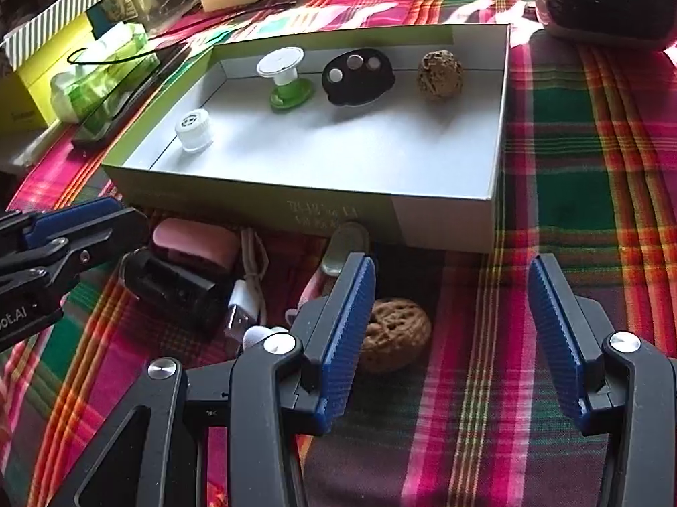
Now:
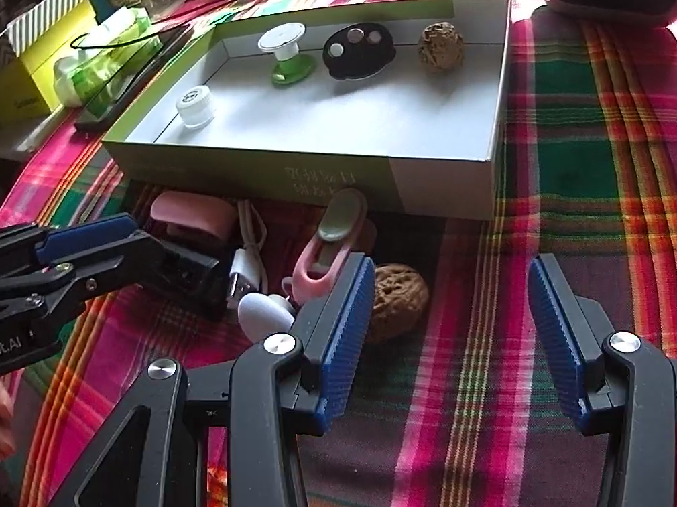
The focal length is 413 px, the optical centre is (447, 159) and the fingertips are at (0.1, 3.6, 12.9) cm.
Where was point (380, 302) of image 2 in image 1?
[385, 337]
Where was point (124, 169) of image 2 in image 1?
[123, 192]
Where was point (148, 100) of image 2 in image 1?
[146, 121]
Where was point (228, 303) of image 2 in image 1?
[227, 330]
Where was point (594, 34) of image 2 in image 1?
[592, 59]
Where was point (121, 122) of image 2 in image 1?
[119, 144]
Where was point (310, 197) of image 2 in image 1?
[311, 228]
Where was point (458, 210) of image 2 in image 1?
[459, 244]
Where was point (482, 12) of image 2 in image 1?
[481, 38]
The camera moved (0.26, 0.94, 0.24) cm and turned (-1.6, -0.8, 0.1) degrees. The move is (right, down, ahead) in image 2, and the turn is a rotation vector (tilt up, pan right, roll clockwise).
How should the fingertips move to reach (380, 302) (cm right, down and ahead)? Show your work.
Match in image 1: (385, 337)
Lens distortion: too large to triangulate
Estimated depth: about 12.6 cm
Right of the camera: about -2.2 cm
Down from the camera: about 4.6 cm
Offset = (right, down, depth) - fingertips = (-2.2, 4.6, 12.6) - (0.1, 3.6, 12.9) = (-2.3, 1.0, -0.3) cm
Between the fingers? maybe
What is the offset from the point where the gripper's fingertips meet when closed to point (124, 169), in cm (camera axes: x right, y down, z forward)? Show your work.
Match in image 1: (123, 192)
Lens distortion: too large to triangulate
Estimated depth: about 20.7 cm
Right of the camera: about -20.9 cm
Down from the camera: about 0.7 cm
Offset = (right, down, depth) - fingertips = (-20.9, 0.7, 20.7) - (0.1, 3.6, 12.9) = (-21.0, -2.9, 7.8) cm
Between the fingers? no
